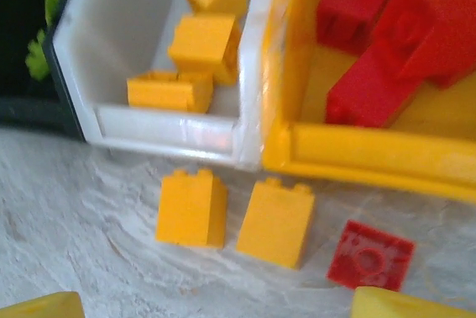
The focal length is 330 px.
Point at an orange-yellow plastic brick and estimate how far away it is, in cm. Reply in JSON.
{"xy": [192, 210], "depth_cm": 18.3}
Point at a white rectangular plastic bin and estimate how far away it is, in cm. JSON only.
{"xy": [114, 34], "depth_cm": 21.3}
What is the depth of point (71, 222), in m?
0.245
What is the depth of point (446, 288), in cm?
16.3
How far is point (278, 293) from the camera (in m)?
0.187
